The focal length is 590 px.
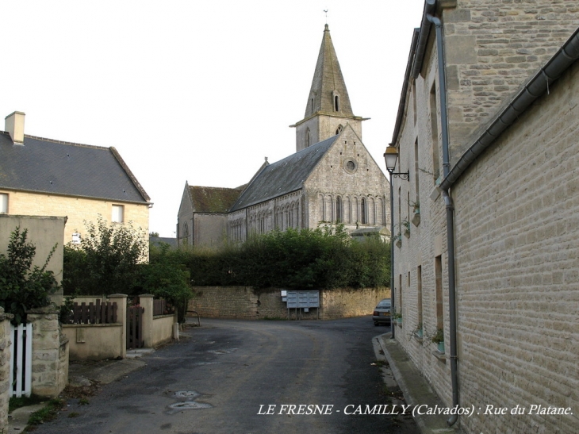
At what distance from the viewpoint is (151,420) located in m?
8.20

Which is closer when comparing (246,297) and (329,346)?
(329,346)

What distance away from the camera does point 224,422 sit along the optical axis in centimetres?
800

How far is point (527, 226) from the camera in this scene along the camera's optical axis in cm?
507

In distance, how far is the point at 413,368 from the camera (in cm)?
1286

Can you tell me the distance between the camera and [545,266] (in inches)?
185

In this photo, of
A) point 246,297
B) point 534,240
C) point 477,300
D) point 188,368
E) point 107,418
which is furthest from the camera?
point 246,297

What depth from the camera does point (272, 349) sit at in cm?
1741

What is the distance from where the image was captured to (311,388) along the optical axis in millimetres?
10703

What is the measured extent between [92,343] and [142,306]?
9.73ft

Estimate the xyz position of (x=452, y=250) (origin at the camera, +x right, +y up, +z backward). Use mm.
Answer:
(2252, -460, -8125)

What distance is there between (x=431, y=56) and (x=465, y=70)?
4.34 ft

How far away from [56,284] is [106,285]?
11.9 metres

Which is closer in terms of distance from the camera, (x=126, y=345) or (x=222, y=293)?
(x=126, y=345)

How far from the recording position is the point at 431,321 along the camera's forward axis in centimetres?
1035

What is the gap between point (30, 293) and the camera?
32.1 feet

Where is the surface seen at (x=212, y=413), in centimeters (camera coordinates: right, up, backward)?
(-111, -286, -855)

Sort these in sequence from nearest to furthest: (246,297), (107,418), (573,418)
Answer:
(573,418)
(107,418)
(246,297)

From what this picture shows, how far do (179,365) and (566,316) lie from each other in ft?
36.2

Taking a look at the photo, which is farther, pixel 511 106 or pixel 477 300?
pixel 477 300

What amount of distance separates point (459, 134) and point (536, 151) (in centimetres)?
395

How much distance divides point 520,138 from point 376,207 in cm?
5336

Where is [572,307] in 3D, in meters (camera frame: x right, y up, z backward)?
(2.02, -0.65, -4.20)
